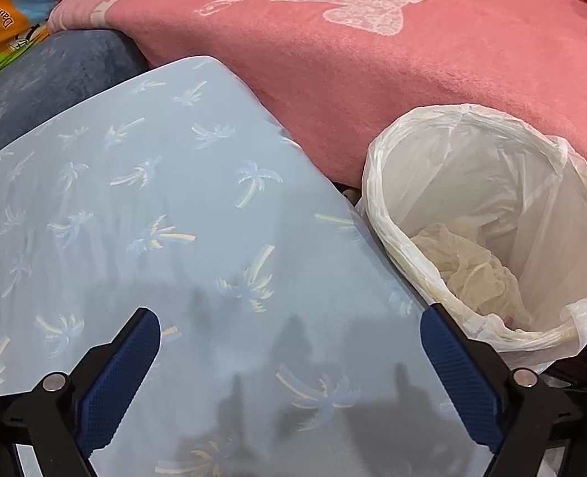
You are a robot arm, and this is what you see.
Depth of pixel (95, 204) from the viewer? The depth is 29.2 cm.
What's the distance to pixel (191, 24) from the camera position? I'd say 45.6 cm.
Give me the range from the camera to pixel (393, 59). I'd say 33.6 cm.
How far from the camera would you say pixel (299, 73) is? Looks like 41.6 cm.
